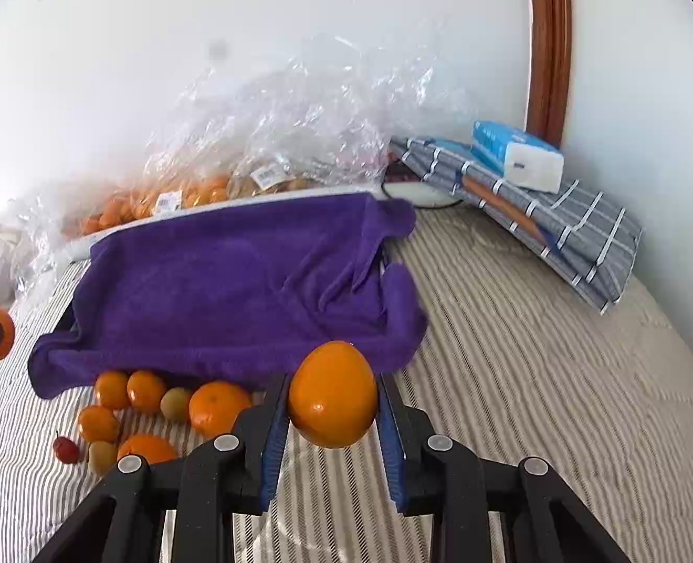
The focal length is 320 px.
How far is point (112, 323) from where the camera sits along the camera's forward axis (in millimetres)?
265

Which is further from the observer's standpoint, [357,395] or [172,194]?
[172,194]

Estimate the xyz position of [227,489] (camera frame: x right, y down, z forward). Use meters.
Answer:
(-0.027, 0.047, 0.059)

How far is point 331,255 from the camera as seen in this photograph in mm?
313

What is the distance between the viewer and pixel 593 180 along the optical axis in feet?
1.358

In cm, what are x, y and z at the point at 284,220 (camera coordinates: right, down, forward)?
(-6.8, -6.8, 35.2)

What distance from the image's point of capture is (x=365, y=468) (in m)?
0.170

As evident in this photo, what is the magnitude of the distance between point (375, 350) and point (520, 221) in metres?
0.211

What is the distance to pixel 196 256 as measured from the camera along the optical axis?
337 mm

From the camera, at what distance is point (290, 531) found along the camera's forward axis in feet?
0.460

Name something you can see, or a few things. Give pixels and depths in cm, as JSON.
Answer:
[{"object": "smooth oval orange fruit", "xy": [332, 394], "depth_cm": 9.6}, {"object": "purple terry towel", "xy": [232, 284], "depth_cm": 29.6}]

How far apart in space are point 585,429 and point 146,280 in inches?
17.10

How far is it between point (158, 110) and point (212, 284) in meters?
0.342

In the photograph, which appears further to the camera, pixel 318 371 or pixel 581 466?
pixel 581 466

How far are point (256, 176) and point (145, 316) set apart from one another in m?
0.232

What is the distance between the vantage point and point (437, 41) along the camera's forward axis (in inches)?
15.73

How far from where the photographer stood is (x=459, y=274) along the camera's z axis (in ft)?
0.970

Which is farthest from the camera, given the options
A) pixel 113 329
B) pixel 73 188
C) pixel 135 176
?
pixel 135 176
